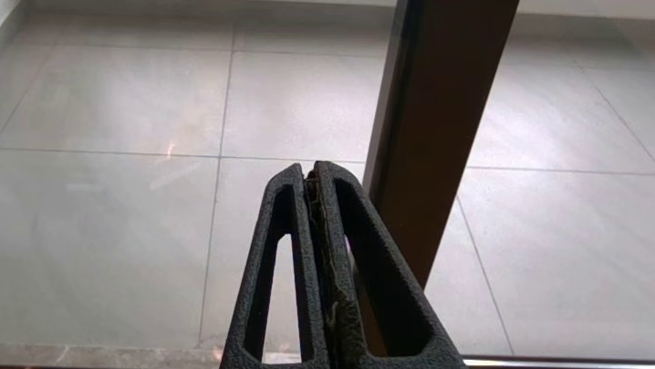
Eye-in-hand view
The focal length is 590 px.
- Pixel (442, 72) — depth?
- about 56.9 centimeters
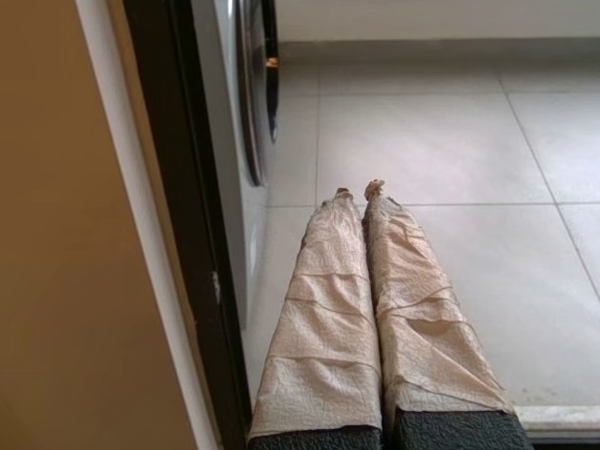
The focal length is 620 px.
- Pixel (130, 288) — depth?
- about 74.9 centimeters
